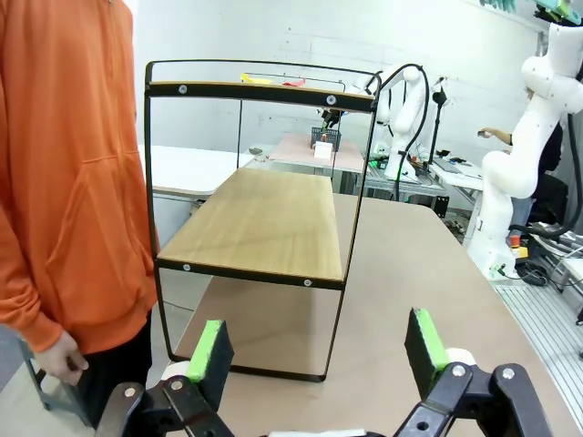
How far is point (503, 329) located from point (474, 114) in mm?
3526

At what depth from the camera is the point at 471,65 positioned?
301.2 centimetres

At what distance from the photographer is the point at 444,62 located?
3.039 meters

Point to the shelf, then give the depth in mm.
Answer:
(256, 219), 439 mm

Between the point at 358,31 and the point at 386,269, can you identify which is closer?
the point at 386,269

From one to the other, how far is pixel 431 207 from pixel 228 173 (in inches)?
57.32

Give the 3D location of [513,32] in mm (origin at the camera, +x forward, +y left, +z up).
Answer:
(2728, -2510, 2371)

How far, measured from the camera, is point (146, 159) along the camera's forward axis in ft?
0.957

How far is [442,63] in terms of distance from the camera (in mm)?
3050

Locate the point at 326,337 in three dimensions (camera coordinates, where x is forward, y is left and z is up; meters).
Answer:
(0.480, -0.042, -0.155)

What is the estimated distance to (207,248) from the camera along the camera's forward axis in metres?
0.358

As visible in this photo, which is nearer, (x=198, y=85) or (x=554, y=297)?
(x=198, y=85)

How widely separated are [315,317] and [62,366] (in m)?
0.435

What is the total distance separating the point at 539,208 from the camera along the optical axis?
2268mm

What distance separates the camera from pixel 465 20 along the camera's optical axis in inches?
109.47

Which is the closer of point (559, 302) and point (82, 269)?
point (82, 269)

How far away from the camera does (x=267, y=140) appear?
351.1 cm

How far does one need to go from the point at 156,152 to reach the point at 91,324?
114.6 cm
